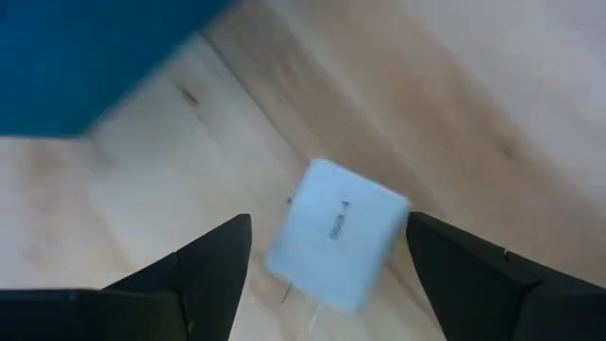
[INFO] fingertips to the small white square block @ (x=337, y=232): 1.5 cm
